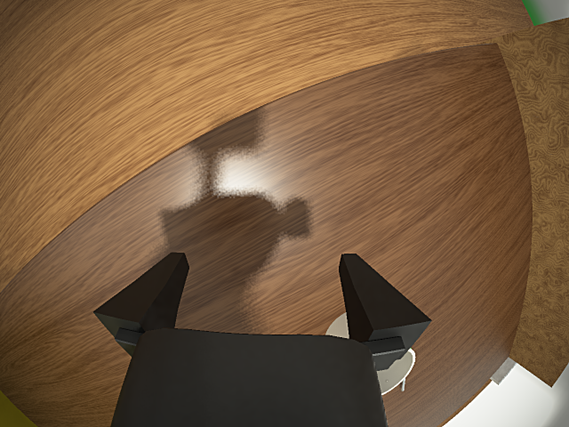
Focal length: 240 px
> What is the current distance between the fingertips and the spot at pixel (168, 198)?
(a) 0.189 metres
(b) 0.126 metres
(b) 0.126 metres
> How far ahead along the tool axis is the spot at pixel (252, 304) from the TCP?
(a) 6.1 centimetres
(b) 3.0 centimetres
(a) 6.1 centimetres
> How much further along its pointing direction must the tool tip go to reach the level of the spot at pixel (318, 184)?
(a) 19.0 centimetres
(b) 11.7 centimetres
(b) 11.7 centimetres
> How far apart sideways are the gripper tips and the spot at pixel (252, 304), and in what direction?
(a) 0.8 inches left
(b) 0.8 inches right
(a) 0.8 inches left
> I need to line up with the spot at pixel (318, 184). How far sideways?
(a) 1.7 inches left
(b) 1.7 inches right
(b) 1.7 inches right
